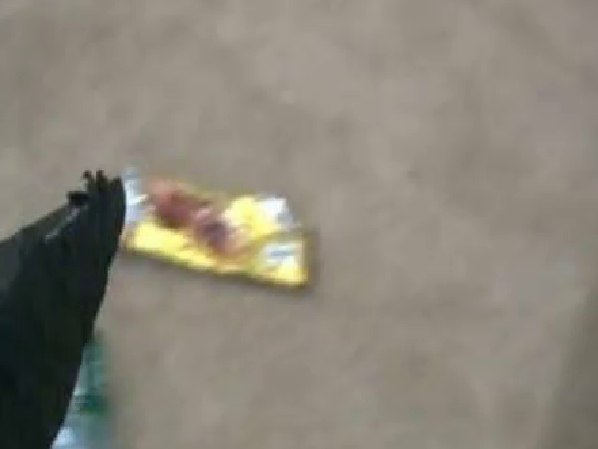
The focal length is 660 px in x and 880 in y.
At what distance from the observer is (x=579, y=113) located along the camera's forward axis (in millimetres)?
831

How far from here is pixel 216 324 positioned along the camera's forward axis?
1.864 ft

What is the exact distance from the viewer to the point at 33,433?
9.4cm

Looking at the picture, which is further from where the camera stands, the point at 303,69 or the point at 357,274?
the point at 303,69

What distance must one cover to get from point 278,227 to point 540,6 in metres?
0.56

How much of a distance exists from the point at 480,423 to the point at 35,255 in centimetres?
52.2

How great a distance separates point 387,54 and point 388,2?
9.1 centimetres

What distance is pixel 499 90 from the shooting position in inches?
32.41

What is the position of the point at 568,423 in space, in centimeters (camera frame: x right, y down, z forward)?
(24.3, 13.5, 57.9)

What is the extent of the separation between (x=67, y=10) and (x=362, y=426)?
0.48 m

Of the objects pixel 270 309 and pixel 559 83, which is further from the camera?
pixel 559 83

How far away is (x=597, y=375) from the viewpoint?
24.17 inches

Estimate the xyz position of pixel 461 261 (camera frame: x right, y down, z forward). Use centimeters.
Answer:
(16.6, 2.8, 65.9)

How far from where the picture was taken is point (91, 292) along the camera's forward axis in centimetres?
11.3

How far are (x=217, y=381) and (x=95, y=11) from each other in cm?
38.8

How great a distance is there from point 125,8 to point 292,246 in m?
0.32

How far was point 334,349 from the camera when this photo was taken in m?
0.58

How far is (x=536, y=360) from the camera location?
0.61 meters

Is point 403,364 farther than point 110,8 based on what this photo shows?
No

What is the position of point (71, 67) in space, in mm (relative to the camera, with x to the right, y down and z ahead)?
(-236, -124, 703)

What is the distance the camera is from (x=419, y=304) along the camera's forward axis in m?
0.62
